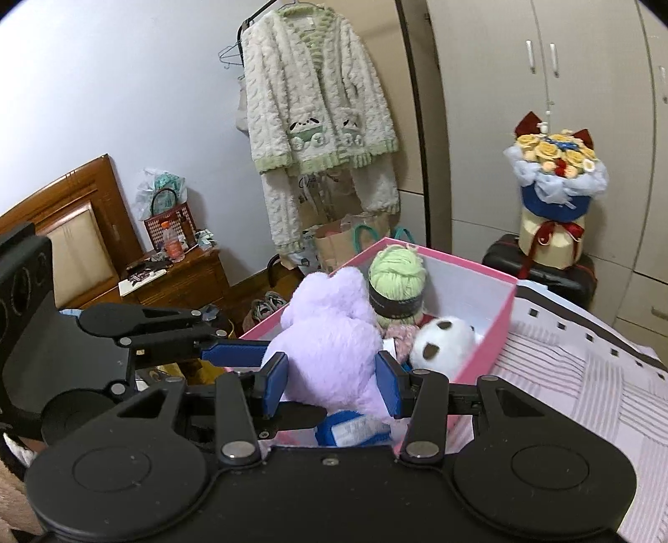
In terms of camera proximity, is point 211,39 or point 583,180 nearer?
point 583,180

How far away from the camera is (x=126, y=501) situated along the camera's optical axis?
3.4 centimetres

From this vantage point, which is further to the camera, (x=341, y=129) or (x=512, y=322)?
(x=341, y=129)

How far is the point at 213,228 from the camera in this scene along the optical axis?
1.526m

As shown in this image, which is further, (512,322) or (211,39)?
(211,39)

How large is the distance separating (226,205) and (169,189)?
0.358 m

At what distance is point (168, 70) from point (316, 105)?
82.8 centimetres

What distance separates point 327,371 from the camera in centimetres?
14.9

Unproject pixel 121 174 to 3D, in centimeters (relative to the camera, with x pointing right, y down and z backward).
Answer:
(-97.0, -53.5, -113.5)

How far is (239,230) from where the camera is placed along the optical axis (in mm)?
1624

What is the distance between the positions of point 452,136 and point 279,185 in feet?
2.043

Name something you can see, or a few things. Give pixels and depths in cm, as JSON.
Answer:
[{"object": "striped bed cover", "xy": [585, 376], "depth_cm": 29.3}, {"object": "paper flower bouquet", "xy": [555, 176], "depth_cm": 51.1}, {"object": "shaggy cream cardigan", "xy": [317, 96], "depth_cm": 90.7}]

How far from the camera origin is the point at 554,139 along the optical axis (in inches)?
20.53

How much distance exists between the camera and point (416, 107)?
71.3 centimetres

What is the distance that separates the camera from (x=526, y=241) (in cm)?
71.1

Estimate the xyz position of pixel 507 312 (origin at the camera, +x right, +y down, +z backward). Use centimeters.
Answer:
(19.6, 2.5, -30.4)

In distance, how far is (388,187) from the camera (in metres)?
1.271

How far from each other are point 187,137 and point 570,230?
5.119ft
